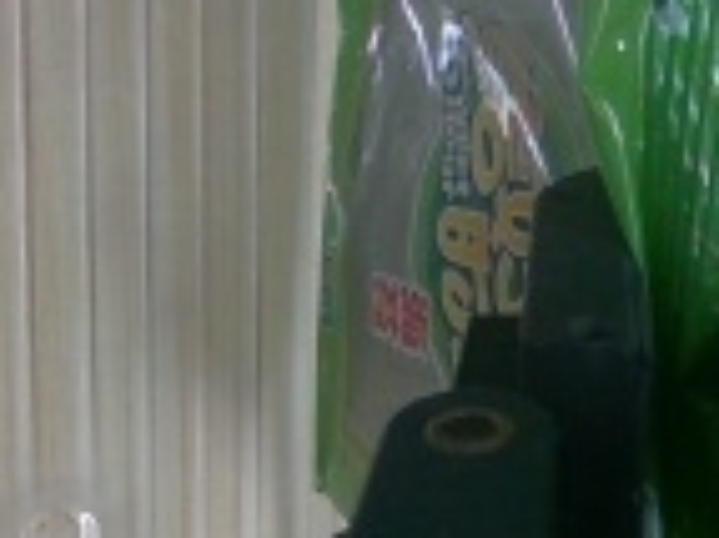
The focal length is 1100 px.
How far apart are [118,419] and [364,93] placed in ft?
0.30

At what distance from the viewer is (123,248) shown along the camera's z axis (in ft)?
0.73

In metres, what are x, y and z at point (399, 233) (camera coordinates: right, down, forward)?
(0.006, -0.005, 0.157)

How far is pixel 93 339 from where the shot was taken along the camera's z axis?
0.23 m

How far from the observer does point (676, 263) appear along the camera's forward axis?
0.08 metres

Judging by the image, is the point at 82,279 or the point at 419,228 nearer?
the point at 419,228

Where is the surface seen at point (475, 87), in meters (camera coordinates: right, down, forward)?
(0.012, -0.019, 0.115)

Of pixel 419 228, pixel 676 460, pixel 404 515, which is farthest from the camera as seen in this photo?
pixel 419 228

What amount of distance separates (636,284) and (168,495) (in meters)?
0.17

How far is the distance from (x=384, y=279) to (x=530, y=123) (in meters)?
0.07

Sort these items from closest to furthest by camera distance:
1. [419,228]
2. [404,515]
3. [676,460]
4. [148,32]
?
[404,515] < [676,460] < [419,228] < [148,32]

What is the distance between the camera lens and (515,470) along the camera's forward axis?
6.5cm

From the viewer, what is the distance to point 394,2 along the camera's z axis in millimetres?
157

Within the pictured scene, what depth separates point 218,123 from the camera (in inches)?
8.77

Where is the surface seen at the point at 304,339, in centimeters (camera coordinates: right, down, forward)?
(-1.0, 1.4, 23.6)

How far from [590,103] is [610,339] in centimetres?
1.7

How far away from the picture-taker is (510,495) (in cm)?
6.3

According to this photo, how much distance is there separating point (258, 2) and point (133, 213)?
47 mm

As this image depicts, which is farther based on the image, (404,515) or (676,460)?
(676,460)

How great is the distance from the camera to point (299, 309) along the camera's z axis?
0.23 m

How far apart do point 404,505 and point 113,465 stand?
6.90 inches

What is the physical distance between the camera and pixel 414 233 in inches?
5.87
